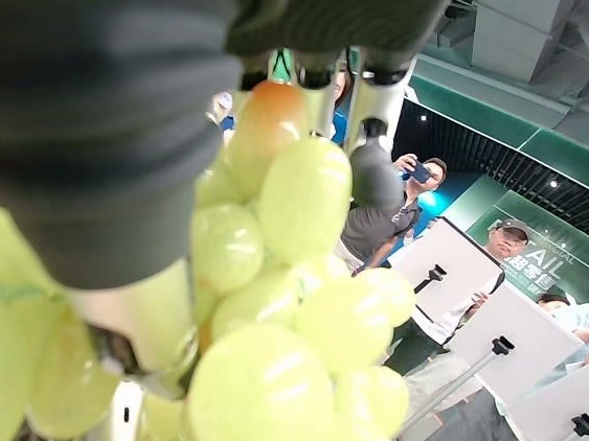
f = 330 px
Find the distance between the spot at column 459, row 346 and the camera. I need it in mm. Just the number.
Answer:
1035
Is the separation between the spot at column 410, row 33 and the camera under 200 mm? Reply YES or NO.
Answer:
YES
i need the depth for the spot at column 308, row 248
I need it in mm. Just the number.
Answer:
100
camera to the spot at column 116, row 246 distance pls
I need it in mm. Just the number.
Answer:
50
In this picture, how far from the camera is the spot at column 418, row 260? I need it in mm. Just the number.
Answer:
1290
By how much does the camera's distance to the spot at column 380, row 110 exceed its distance to the spot at column 339, row 400? I need it in mm. Just the number.
Answer:
47
